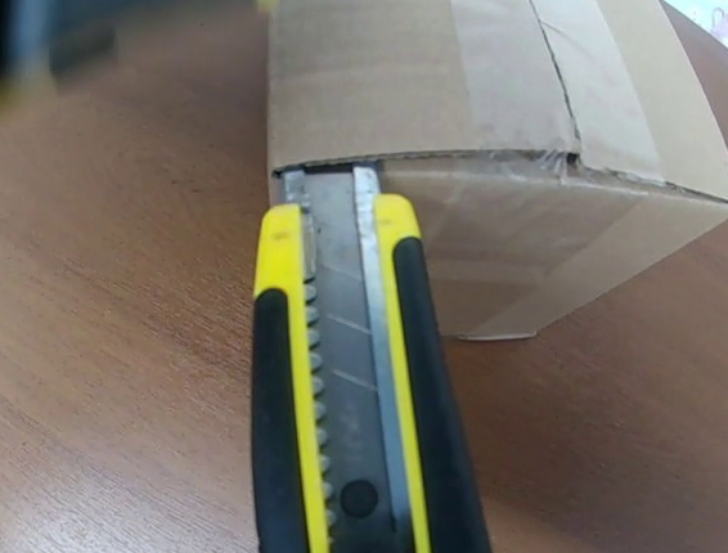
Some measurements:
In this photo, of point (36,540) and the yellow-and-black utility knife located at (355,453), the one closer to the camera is the yellow-and-black utility knife located at (355,453).
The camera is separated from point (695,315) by 29.4 cm.
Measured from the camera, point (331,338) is 8.3 cm away.
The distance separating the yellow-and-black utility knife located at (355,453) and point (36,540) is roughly 24.7 cm.
